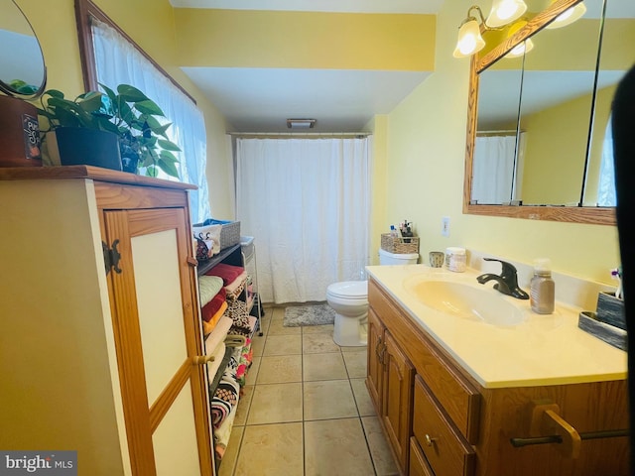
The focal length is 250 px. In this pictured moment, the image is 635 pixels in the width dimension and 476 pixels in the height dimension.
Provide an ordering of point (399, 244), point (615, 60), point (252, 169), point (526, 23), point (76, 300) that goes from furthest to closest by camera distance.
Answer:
point (252, 169)
point (399, 244)
point (526, 23)
point (615, 60)
point (76, 300)

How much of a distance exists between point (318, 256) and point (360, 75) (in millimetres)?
1746

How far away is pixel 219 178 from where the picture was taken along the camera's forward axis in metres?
2.36

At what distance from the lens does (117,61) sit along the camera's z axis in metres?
1.01

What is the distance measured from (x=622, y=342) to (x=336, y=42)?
6.34ft

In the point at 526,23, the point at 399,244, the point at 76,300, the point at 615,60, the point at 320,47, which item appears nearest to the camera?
the point at 76,300

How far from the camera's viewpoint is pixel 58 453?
1.68 ft

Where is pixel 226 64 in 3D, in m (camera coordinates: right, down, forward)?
(-0.58, -1.10, 1.60)

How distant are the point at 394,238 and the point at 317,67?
1.31 metres

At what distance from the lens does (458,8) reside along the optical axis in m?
1.42

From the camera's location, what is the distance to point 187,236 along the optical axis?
865mm

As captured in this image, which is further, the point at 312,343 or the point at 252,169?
the point at 252,169

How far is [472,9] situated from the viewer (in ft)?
4.04

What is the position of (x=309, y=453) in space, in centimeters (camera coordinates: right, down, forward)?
(-4, 108, 126)

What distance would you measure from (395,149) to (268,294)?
6.67 feet

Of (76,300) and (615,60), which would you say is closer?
(76,300)

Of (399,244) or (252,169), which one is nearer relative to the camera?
(399,244)

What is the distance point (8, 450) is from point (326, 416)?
133 cm

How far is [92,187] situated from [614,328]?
1.23m

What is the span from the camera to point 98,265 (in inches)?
18.4

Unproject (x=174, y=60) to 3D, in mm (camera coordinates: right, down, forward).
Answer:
(-870, -1075, 1527)

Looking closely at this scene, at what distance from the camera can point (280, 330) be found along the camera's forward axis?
7.95 feet

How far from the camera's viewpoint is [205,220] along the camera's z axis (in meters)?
1.70
